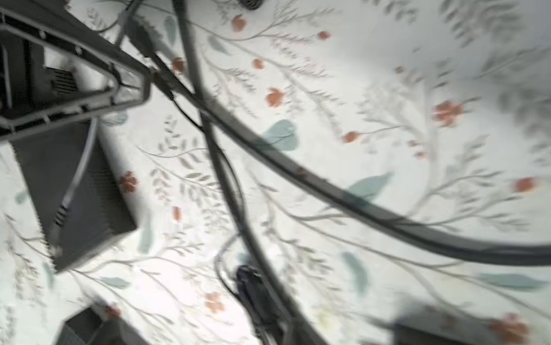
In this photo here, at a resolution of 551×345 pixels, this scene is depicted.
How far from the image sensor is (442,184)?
0.22 meters

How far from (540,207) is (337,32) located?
0.438 ft

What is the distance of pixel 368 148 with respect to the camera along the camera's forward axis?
0.23 m

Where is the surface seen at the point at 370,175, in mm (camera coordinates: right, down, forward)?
(53, 0, 231)

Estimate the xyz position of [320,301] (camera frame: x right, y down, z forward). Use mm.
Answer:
(24, 73, 242)

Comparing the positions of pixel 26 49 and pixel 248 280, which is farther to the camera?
pixel 248 280

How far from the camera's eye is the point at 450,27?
21.8 cm

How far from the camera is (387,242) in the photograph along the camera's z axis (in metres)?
0.23

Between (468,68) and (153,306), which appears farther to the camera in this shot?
(153,306)

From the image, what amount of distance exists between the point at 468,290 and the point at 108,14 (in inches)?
11.72

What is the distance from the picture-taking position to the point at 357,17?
228mm

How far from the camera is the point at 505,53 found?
0.698 feet

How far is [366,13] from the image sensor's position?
0.23 m

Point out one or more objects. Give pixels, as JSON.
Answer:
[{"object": "cable", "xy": [517, 259]}]

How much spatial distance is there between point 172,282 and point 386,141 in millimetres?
171

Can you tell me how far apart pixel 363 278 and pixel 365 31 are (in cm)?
13.7

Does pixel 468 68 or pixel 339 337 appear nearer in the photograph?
pixel 468 68

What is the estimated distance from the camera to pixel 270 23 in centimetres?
24.0
